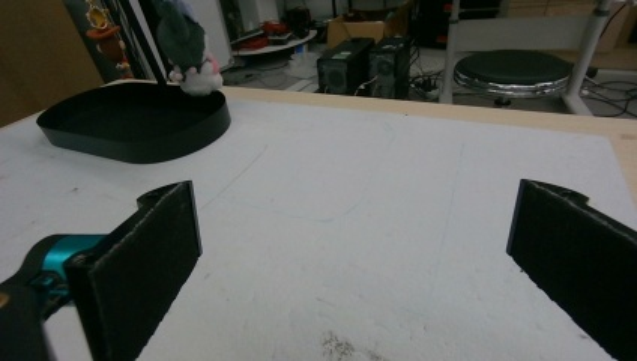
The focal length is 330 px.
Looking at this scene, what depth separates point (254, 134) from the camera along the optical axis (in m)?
0.398

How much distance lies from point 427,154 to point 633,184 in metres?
0.159

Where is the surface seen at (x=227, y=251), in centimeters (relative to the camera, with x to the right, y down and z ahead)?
(-6.9, 5.5, 24.9)

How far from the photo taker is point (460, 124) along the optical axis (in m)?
0.361

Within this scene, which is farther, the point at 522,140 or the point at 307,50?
the point at 307,50

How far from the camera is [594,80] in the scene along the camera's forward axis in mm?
1827

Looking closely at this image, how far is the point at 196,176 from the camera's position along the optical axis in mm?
338

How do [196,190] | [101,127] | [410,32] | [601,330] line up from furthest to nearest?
[410,32] > [101,127] > [196,190] > [601,330]

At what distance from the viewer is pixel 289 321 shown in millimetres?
198

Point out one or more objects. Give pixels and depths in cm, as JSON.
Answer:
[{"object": "tray", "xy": [135, 125], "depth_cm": 46.2}]

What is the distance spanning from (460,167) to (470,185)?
27 mm

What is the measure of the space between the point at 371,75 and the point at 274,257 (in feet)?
5.264

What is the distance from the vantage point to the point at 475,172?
0.290 metres

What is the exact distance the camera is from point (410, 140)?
1.133ft

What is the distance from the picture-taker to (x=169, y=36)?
0.403 meters

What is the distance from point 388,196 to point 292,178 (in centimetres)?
9.4

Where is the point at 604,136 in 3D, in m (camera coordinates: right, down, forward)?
(0.275, -0.042, 0.311)

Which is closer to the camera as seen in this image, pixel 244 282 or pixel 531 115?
pixel 244 282
